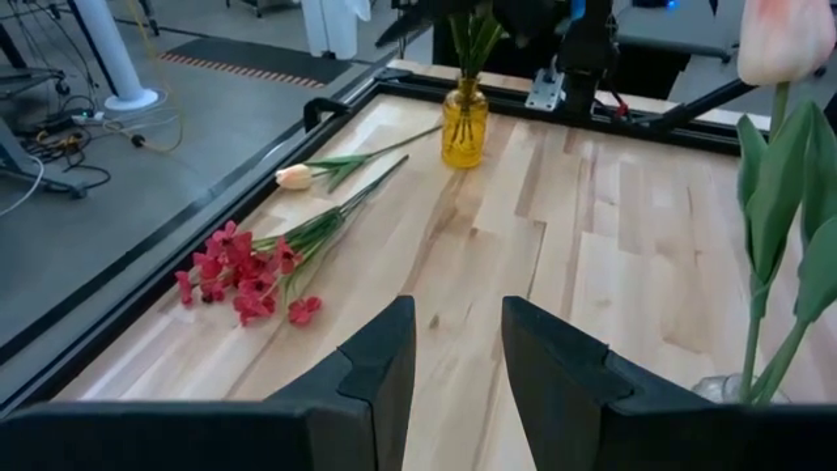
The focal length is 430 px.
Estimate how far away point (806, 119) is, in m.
0.178
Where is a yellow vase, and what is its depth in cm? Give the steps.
Location: (466, 104)
Edges: (463, 168), (467, 79)
Apparent size = sqrt((467 - 463)**2 + (168 - 79)**2) = 89 px
Actual size ~ 12.3 cm
Depth = focal length * actual size / apparent size = 430 * 12.3 / 89 = 59.4 cm
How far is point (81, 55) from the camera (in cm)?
295.8
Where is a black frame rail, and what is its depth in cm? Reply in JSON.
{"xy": [39, 381], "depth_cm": 34.7}
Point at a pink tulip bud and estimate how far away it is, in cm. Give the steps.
Location: (294, 177)
Edges: (276, 176), (311, 176)
Apparent size = 311 - 276 = 35 px
Actual size ~ 4.5 cm
Depth = focal length * actual size / apparent size = 430 * 4.5 / 35 = 55.3 cm
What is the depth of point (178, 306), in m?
0.427
